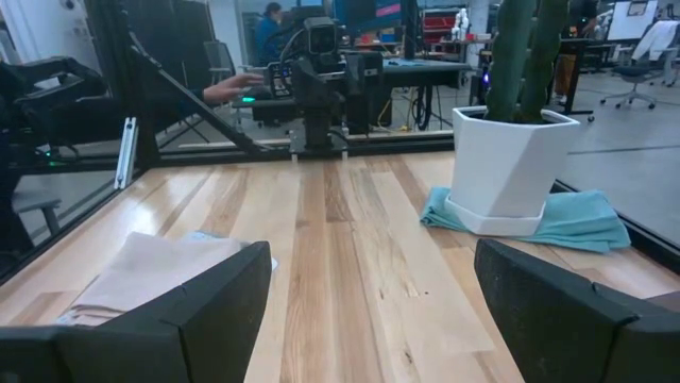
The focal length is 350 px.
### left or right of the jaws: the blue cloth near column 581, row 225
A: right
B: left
A: right

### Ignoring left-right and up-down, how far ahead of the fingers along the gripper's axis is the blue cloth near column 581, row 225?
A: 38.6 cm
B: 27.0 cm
B: 27.0 cm

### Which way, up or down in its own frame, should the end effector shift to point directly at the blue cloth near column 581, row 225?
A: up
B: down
B: down

